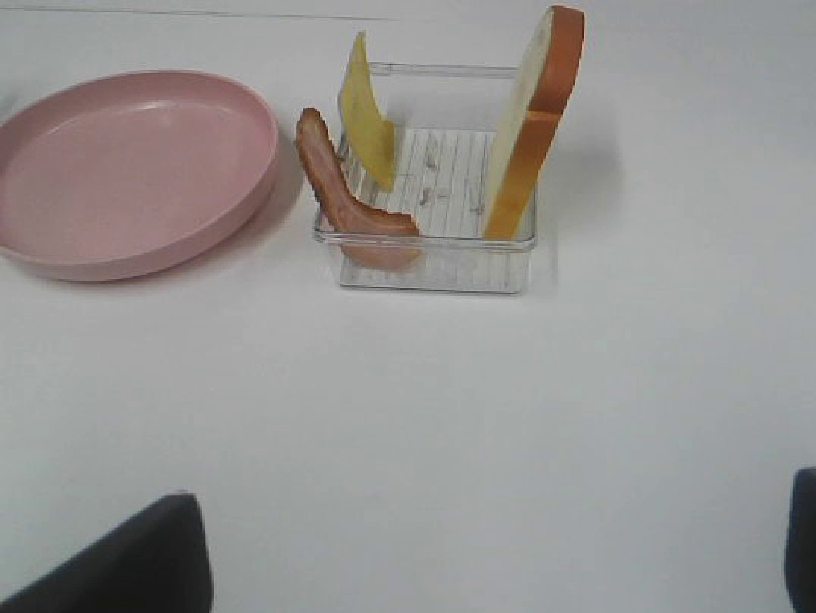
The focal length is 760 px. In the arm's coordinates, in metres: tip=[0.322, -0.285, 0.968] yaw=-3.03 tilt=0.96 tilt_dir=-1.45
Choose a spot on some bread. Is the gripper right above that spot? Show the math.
Bread: pixel (551, 61)
Where the gripper would land: below the picture
Offset right in the picture ~ 0.040 m
Offset up in the picture ~ 0.315 m
Picture right, in the arm's axes = (cos(yaw), sin(yaw)) = (cos(-3.03), sin(-3.03)) = (-0.994, -0.111)
Picture up, in the arm's axes = (-sin(yaw), cos(yaw)) = (0.111, -0.994)
Move = offset right * picture right + offset up * picture up = 0.040 * (-0.994, -0.111) + 0.315 * (0.111, -0.994) = (-0.005, -0.318) m
New position = tip + move = (0.322, -0.285) + (-0.005, -0.318) = (0.317, -0.603) m
Distance to move = sqrt((-0.005)**2 + (-0.318)**2) = 0.318 m
Lined up (within 0.02 m)? 0.318 >= 0.02, so no
